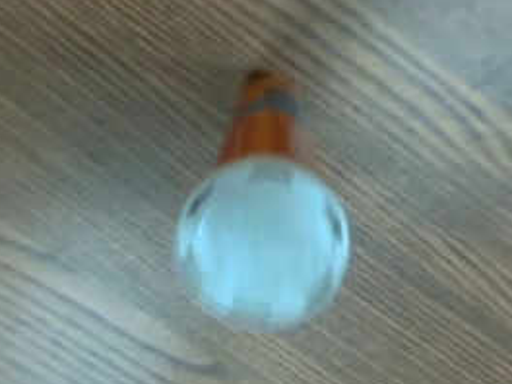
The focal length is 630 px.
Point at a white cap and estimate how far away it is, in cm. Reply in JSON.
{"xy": [264, 225], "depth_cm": 11.9}
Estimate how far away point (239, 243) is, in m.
0.121
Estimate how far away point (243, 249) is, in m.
0.121
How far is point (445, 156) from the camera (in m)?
0.250
